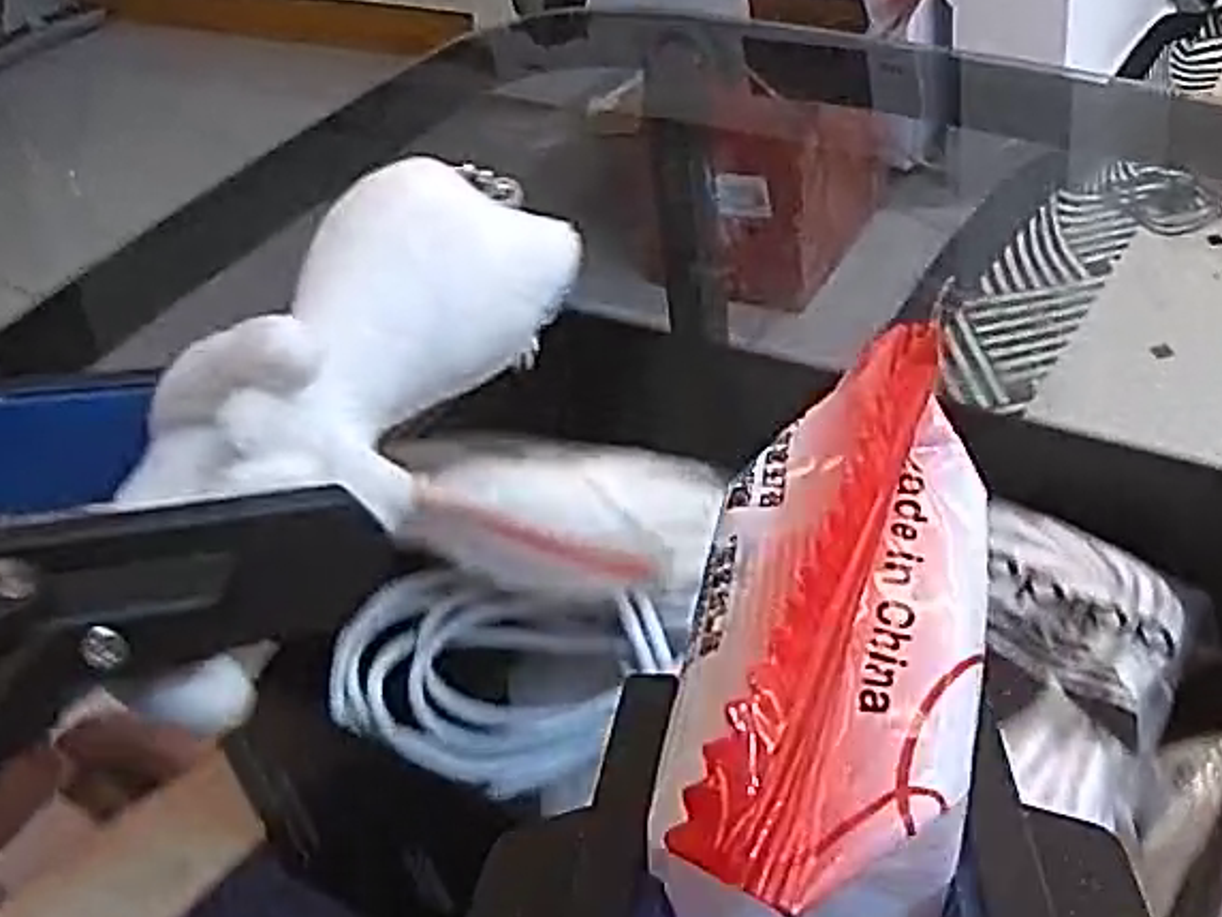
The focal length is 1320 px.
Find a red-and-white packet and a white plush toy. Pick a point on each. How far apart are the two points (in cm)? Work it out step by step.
Red-and-white packet: pixel (815, 764), depth ≈ 8.5 cm
White plush toy: pixel (434, 281), depth ≈ 17.8 cm
Offset in the image plane ≈ 6.6 cm
Depth offset = 17.8 − 8.5 = 9.3 cm
Distance = √(offset in the image plane² + depth offset²) = √(6.6² + 9.3²) = 11.4 cm
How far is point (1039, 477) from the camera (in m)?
0.25
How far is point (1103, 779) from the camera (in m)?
0.18
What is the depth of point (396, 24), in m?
1.84
